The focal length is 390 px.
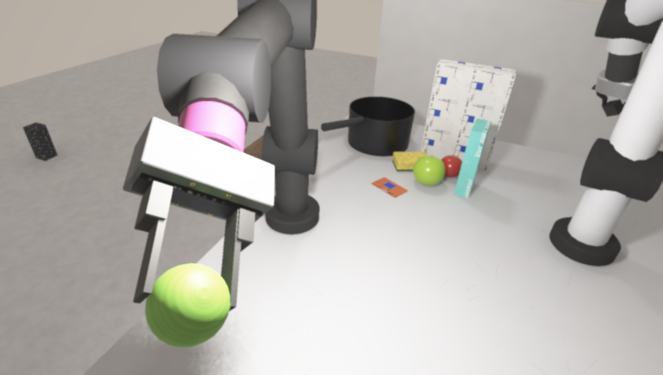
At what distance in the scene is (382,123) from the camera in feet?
3.606

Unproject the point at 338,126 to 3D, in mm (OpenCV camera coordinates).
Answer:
(20, -161, 1028)

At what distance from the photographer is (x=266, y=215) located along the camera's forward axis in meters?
0.855

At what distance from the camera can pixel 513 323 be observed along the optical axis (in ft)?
2.214

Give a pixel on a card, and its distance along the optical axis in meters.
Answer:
(389, 187), 1.021 meters

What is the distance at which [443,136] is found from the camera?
3.648ft

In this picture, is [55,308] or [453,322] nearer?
[453,322]

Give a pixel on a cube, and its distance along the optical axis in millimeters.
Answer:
(613, 108), 956 millimeters

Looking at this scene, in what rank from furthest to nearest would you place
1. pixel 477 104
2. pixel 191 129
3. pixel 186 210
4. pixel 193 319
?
pixel 186 210 → pixel 477 104 → pixel 191 129 → pixel 193 319

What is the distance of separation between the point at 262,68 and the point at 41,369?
5.789 feet

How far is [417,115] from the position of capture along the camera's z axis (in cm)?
168.6

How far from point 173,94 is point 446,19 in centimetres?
131.3

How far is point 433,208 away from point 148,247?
754mm

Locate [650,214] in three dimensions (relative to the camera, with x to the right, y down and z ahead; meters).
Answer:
(0.796, 0.067, 0.967)

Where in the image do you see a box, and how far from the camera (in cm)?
[464, 105], 104.6 cm

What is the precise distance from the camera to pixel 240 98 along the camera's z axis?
40.9cm

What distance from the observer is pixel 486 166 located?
43.63 inches

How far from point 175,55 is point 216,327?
0.283 meters

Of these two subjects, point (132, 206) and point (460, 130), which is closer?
point (460, 130)

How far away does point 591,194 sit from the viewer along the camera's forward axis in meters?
0.771
